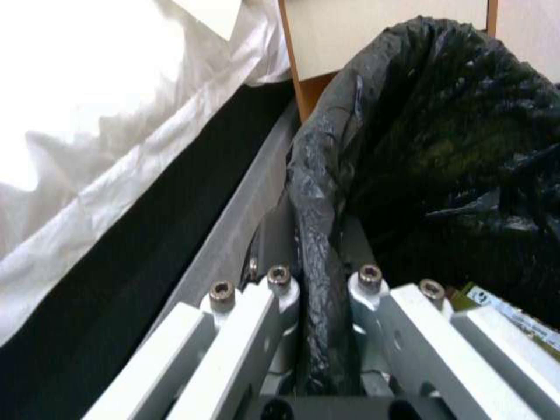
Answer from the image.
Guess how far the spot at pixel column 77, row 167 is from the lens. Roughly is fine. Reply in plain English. Estimated at 26 cm.
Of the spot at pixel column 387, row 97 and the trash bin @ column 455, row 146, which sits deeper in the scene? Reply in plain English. Looks like the trash bin @ column 455, row 146.
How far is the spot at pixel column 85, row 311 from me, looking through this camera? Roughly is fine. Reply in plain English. About 32 cm.
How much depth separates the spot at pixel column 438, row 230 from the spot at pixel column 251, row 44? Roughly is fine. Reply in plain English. Depth difference is 32 cm.
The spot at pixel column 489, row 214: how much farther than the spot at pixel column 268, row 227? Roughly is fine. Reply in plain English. Approximately 8 cm.
